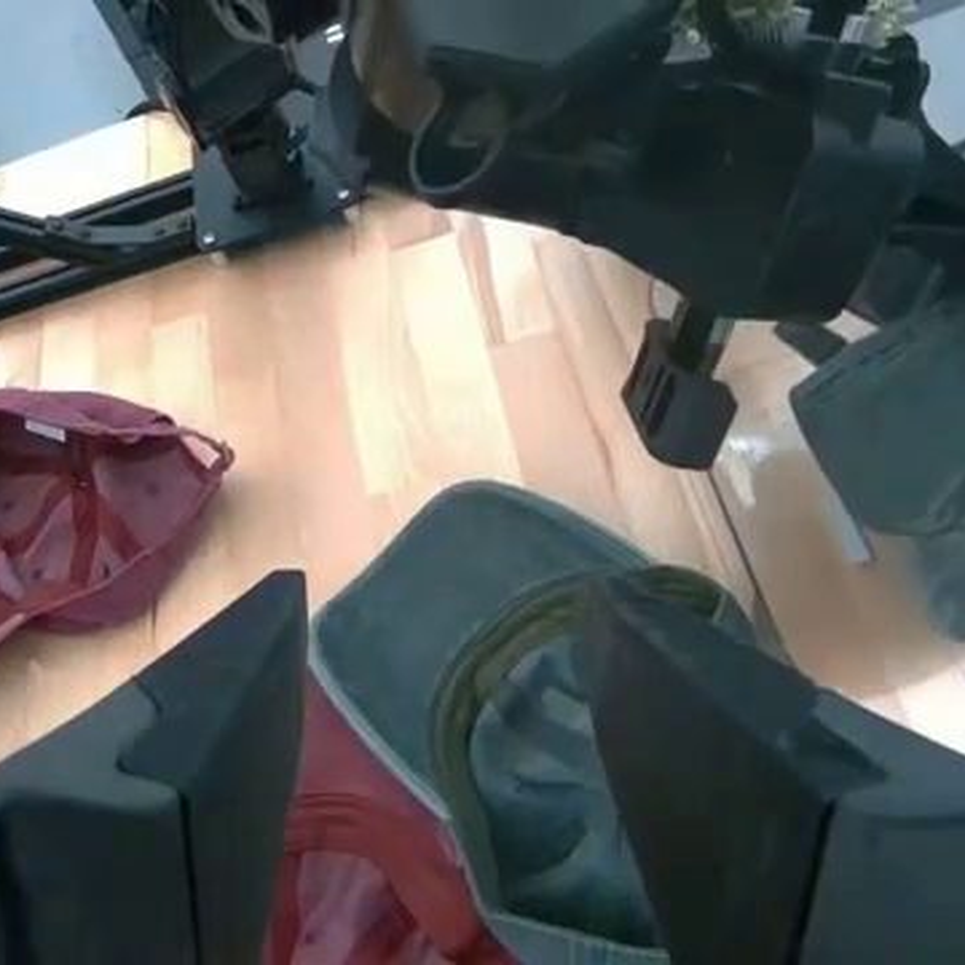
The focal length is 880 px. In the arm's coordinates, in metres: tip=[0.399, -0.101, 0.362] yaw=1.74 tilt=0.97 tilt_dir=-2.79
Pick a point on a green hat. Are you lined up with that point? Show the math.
Green hat: pixel (963, 320)
Going straight down, the gripper lands at: (583, 934)
Gap right in the picture ≈ 0.150 m
Gap up in the picture ≈ 0.151 m
Picture right, in the arm's axes = (cos(yaw), sin(yaw)) = (cos(1.74), sin(1.74)) = (-0.168, 0.986)
Picture up, in the arm's axes = (-sin(yaw), cos(yaw)) = (-0.986, -0.168)
Move = gap right × picture right + gap up × picture up = 0.150 × (-0.168, 0.986) + 0.151 × (-0.986, -0.168) = (-0.174, 0.123) m
New position = tip + move = (0.399, -0.101) + (-0.174, 0.123) = (0.225, 0.022) m
Distance to move = √((-0.174)² + 0.123²) = 0.213 m
Lined up (within 0.02 m)? 0.213 ≥ 0.02, so no
